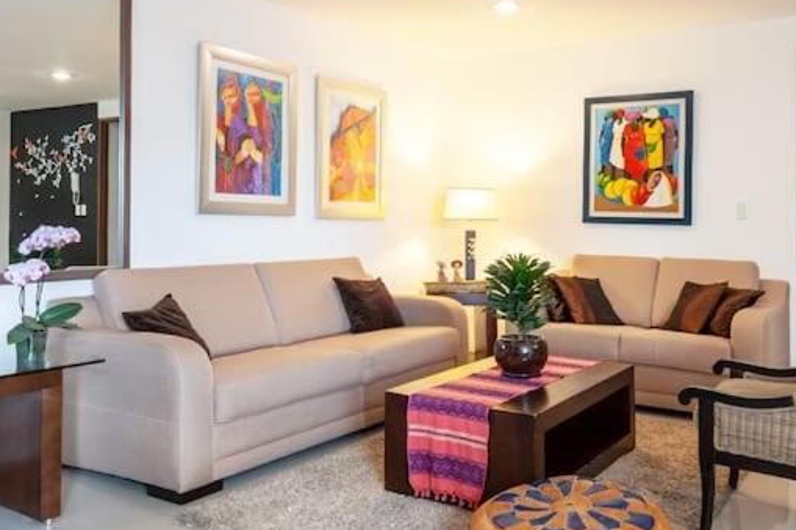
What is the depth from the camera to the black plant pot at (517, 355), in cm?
333.4
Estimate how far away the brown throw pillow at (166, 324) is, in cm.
340.0
